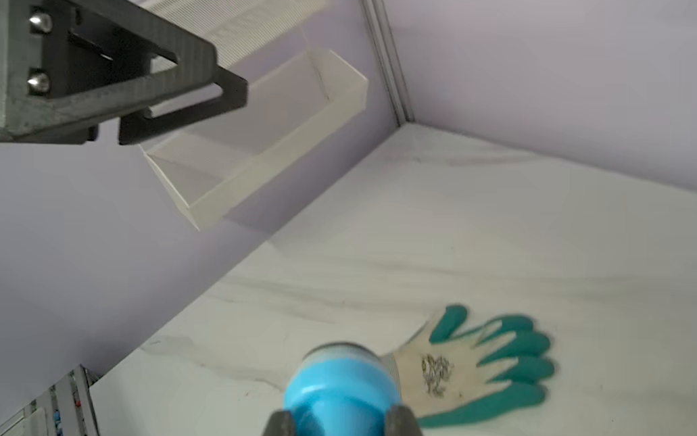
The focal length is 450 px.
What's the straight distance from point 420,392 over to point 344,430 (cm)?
44 cm
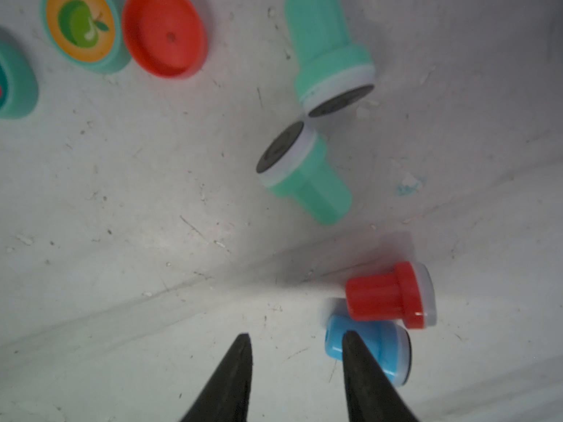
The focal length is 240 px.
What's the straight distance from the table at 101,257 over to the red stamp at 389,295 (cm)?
13 cm
